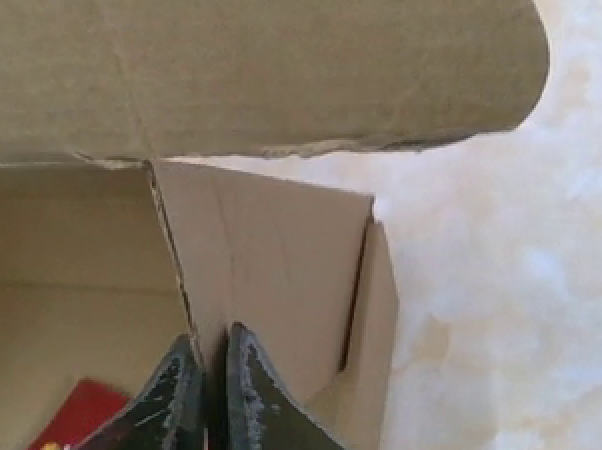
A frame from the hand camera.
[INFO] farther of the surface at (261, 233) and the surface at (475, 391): surface at (475, 391)
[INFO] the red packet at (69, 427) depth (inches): 12.7
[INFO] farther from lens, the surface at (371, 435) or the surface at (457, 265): surface at (457, 265)
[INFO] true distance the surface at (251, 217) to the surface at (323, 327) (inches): 2.8
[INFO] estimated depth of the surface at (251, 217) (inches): 7.2
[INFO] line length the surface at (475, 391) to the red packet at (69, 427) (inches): 6.6
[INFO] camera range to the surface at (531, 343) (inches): 12.1
